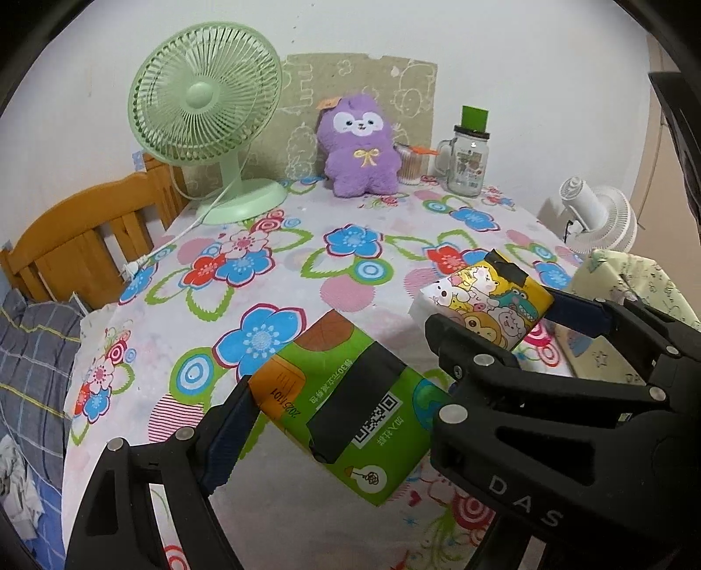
What's the distance between pixel <442, 525> and the green tissue pack at <351, 417>? I need it in inches. Digits only. 4.4
I need to know if the green tissue pack at <351, 417> is closer than 1.7 in to the camera. no
How far is pixel <341, 113> from me, looking through this camera? I need it in inches. Digits only. 15.8
Depth reading at pixel <305, 382>? I need it in inches. Digits only. 4.1
Judging by depth only, is pixel <178, 247> nearer to the viewer than pixel <240, 475>? no
Estimate how far from the lens pixel <323, 166> is. I need it in inches. Digits only. 20.9
distance pixel <341, 113> and pixel <295, 118>
I need it in inches. Digits only. 4.3
